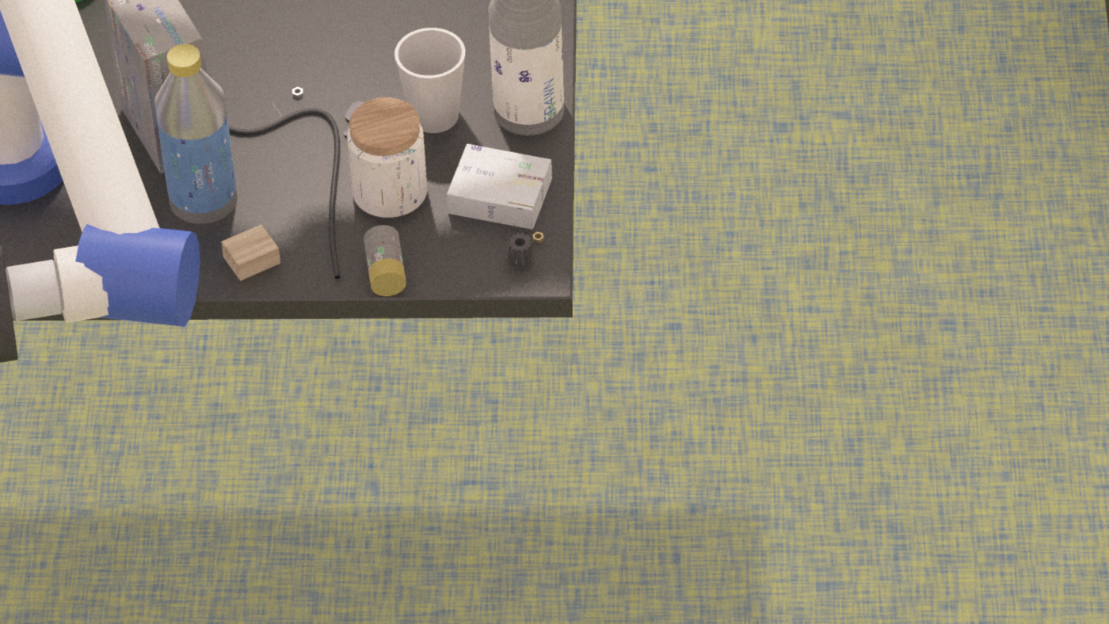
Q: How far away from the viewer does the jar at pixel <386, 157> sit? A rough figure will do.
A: 3.5 m.
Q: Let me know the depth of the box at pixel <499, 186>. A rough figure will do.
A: 3.6 m.
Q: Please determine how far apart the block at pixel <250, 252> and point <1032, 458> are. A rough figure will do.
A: 1.1 m.
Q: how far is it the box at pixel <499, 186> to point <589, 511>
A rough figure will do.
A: 0.8 m.
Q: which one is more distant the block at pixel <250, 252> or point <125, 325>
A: Point <125, 325>.
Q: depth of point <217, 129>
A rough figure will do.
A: 3.5 m.
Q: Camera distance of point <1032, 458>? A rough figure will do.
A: 4.3 m.
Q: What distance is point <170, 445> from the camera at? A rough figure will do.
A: 4.3 m.
